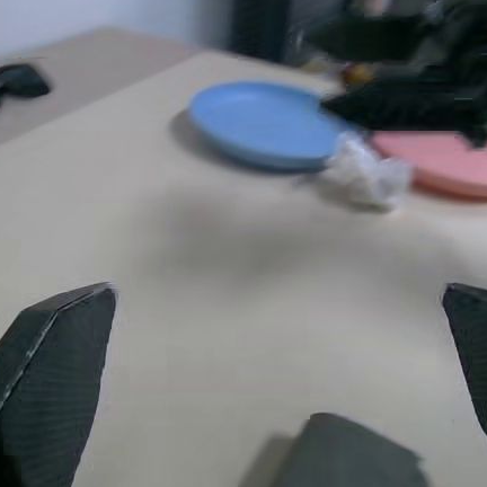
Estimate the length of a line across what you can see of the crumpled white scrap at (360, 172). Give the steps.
Physical size ≈ 7.3 cm
Endpoints: (331, 155), (399, 195)
Apparent size = √((399 − 331)² + (195 − 155)²) = 79 px
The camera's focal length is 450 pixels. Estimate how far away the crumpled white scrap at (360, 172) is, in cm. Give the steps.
Depth = focal length × physical size / apparent size = 450 × 7.3 / 79 = 41.6 cm
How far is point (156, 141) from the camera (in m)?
0.47
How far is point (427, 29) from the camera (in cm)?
25.9
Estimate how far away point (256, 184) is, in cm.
42.1
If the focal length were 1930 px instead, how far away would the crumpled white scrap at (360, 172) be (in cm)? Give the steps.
Depth = focal length × physical size / apparent size = 1930 × 7.3 / 79 = 178.3 cm
